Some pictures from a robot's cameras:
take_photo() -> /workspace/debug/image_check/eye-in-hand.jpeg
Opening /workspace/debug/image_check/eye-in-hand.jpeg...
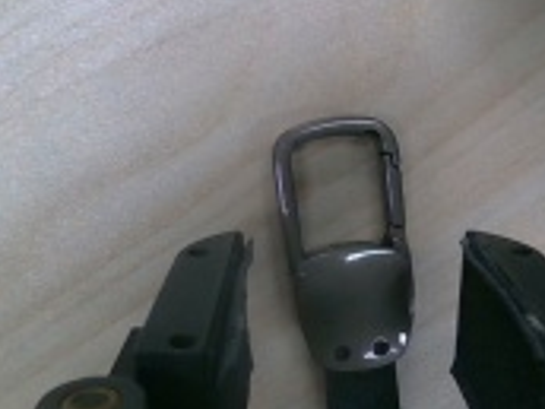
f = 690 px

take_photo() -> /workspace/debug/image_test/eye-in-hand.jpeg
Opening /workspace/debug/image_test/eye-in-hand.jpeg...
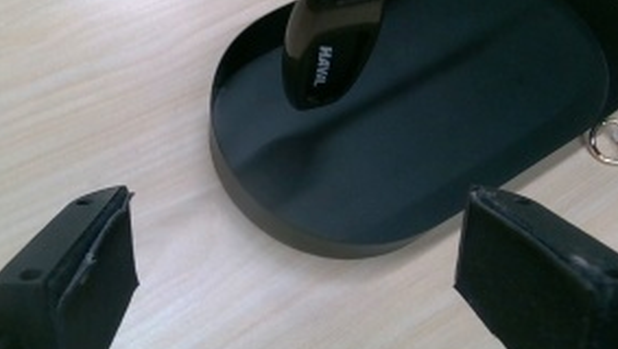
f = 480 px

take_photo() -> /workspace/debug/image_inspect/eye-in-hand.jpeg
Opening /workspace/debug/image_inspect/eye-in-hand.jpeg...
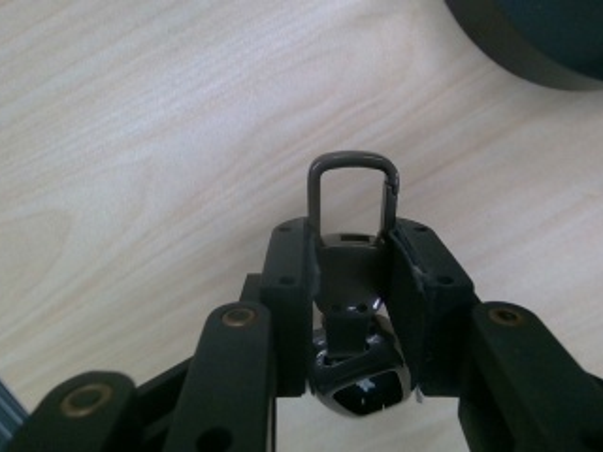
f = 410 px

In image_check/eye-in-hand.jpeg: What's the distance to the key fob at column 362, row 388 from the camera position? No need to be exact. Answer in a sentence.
It's about 0.12m away.
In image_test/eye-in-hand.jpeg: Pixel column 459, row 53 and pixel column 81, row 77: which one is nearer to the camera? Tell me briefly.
Pixel column 81, row 77, by the look of it.
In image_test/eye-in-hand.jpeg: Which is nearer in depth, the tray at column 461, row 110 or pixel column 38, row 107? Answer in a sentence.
The nearer one is pixel column 38, row 107.
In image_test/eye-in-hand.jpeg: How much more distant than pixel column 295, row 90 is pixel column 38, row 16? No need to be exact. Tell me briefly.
0.07m.
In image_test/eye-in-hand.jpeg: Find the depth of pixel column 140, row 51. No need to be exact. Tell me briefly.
Approximately 0.29m.
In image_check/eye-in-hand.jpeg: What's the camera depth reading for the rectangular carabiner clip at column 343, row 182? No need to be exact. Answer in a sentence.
The depth is 0.12m.
